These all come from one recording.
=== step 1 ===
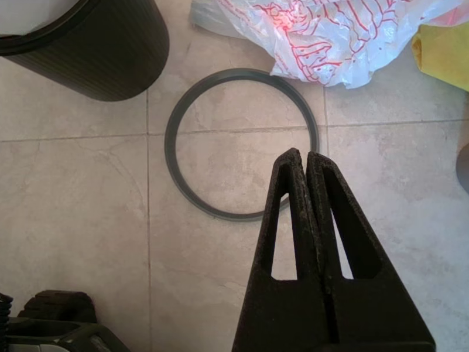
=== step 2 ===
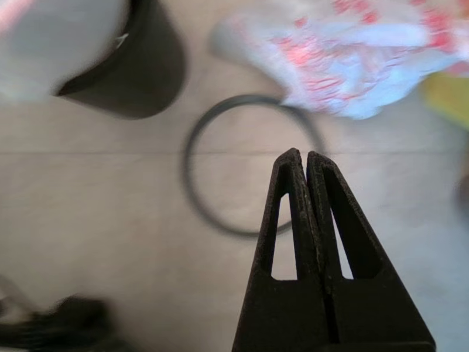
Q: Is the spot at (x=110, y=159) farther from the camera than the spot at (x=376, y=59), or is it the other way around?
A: spot at (x=110, y=159)
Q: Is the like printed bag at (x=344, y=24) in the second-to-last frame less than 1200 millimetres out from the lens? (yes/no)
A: Yes.
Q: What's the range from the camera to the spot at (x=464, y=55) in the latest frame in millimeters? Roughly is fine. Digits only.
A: 349
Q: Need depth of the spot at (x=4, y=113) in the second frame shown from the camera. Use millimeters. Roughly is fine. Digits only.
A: 729
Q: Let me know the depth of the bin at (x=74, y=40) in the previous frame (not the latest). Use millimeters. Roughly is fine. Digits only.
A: 428
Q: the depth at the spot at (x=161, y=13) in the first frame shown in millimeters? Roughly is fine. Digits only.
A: 660
